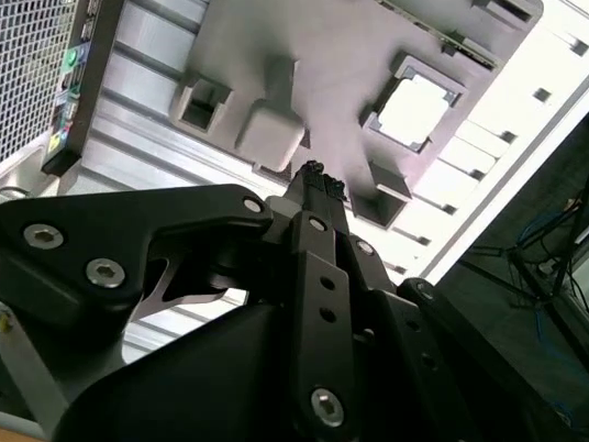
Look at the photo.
What is the depth value of the spot at (117, 137) (metres)? Reply in plain English.
The camera is 0.375 m from the spot at (117, 137).
What is the depth value of the spot at (130, 273) (metres)? Reply in plain English.
The camera is 0.075 m from the spot at (130, 273).
What is the depth value of the spot at (364, 144) (metres)? Reply in plain English.
The camera is 0.370 m from the spot at (364, 144).
What is the depth value of the spot at (292, 344) (metres)? Reply in plain English.
The camera is 0.073 m from the spot at (292, 344).
What is the depth value of the spot at (12, 358) (metres)? Reply in plain English.
The camera is 0.073 m from the spot at (12, 358).
What is the depth value of the spot at (163, 137) (metres)? Reply in plain English.
The camera is 0.374 m from the spot at (163, 137).
Guess how far the spot at (423, 179) is from the lens. Give it in metres. Reply in plain English.
0.395 m from the camera.
How far apart are the spot at (292, 344) and the spot at (364, 144) in real space, point to point (metres)? Reply in plain English.
approx 0.315 m
